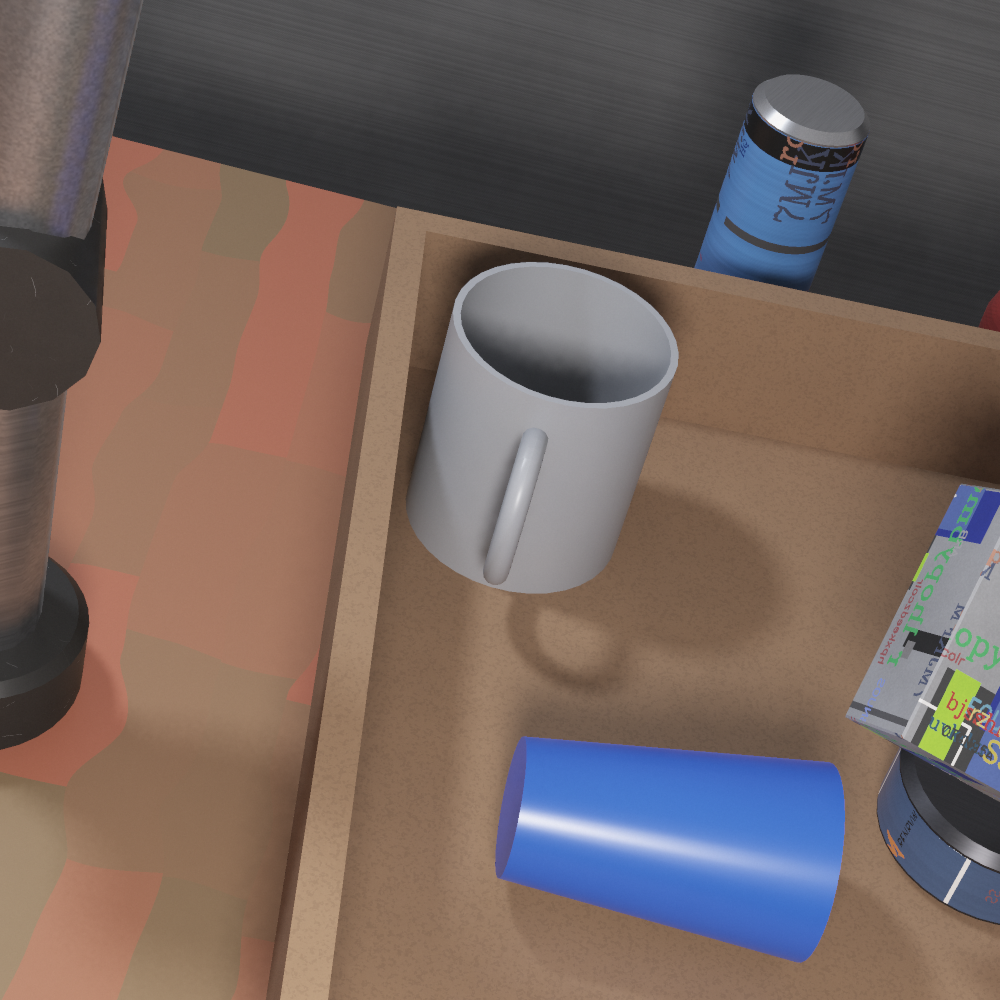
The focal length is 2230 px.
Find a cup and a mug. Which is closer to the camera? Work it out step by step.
Cup: pixel (679, 838), depth: about 73.6 cm
Mug: pixel (537, 434), depth: about 83.0 cm
Depths: 73.6 < 83.0
Answer: cup
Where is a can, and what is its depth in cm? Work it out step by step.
Position in the image: (785, 182)
Opposite edges: (754, 280), (822, 80)
Size in the image = sqrt((822 - 754)^2 + (280 - 80)^2) = 211 px
Actual size: about 9.2 cm
Distance from the camera = focal length * actual size / size in the image = 2230 * 9.2 / 211 = 97.2 cm
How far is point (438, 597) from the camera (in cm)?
87.9
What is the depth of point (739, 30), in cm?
131.7
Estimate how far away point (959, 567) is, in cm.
73.7
